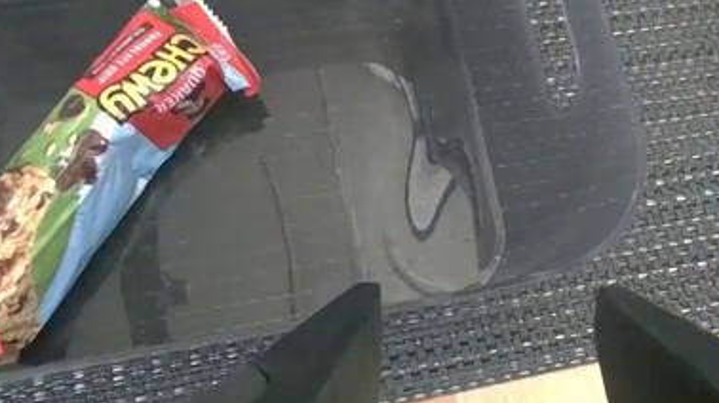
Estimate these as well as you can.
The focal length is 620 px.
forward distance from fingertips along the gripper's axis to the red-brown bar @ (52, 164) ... 6 centimeters
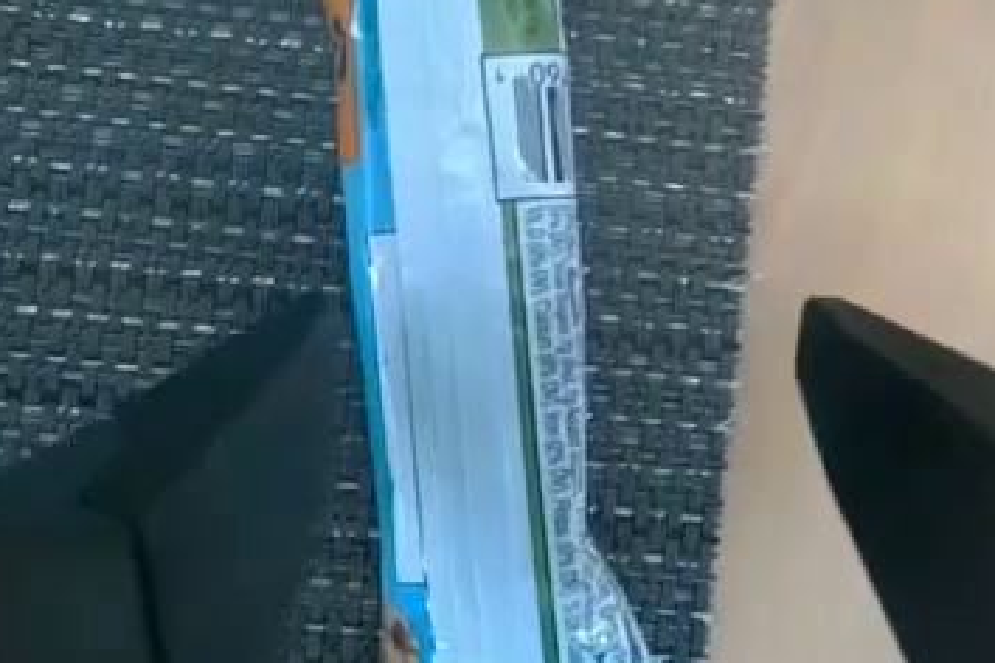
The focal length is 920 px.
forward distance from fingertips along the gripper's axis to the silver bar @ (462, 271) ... 1 centimeter
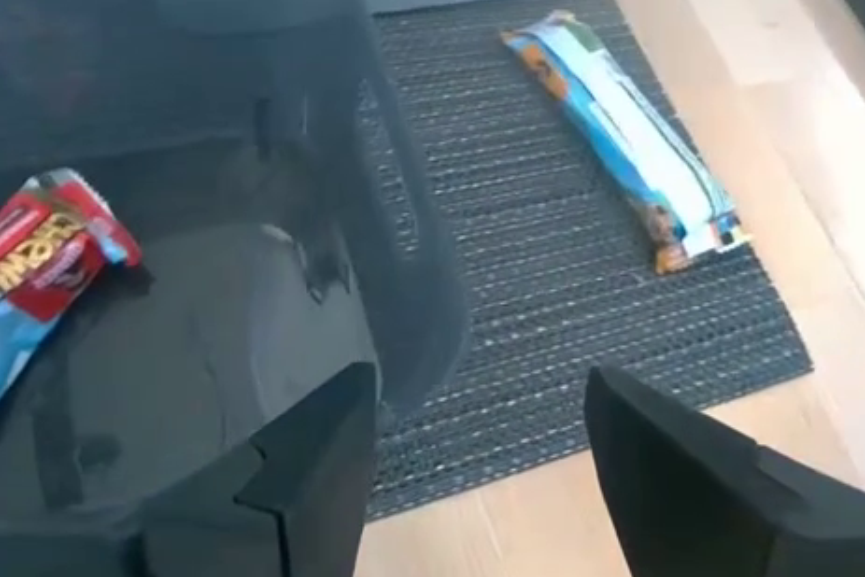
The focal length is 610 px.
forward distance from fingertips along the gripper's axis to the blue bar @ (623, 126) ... 16 centimeters
